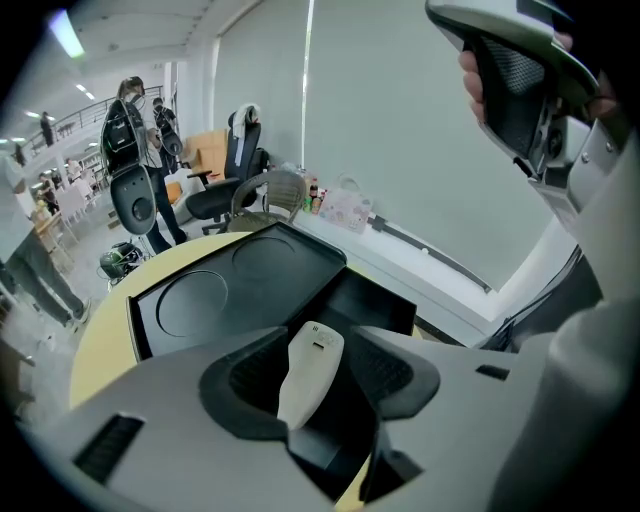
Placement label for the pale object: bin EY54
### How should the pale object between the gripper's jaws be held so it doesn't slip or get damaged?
Firmly but gently, around its middle

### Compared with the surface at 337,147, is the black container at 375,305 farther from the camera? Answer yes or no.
No.

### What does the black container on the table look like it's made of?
Probably plastic

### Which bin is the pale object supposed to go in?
EY54

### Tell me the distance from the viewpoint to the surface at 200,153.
As far as I can tell, the surface at 200,153 is 213.5 cm from the camera.

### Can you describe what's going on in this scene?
A gripper with dark jaws is positioned around a pale, elongated object, above a black container on a round yellowish table. Behind it are chairs, a windowsill with a few items, and large pale blinds. People are standing in the bright, open room to the left, and another gripper is visible at the upper right.

